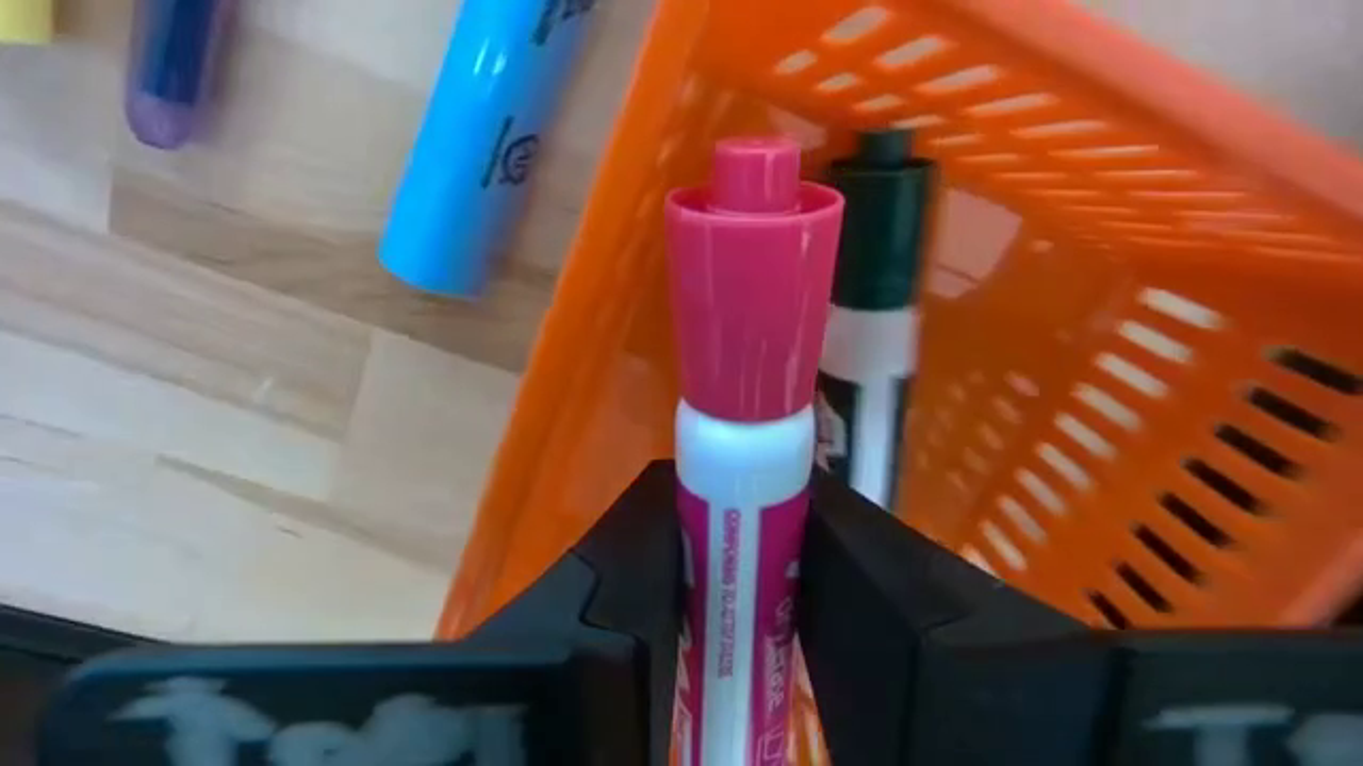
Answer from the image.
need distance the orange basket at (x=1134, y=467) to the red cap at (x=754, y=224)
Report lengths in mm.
It's about 103mm.
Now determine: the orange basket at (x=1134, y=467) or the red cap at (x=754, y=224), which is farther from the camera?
The orange basket, it's more distant.
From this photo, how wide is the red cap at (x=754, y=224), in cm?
Best guess: 1.7cm.
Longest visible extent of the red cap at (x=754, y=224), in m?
I make the red cap at (x=754, y=224) about 0.029m.
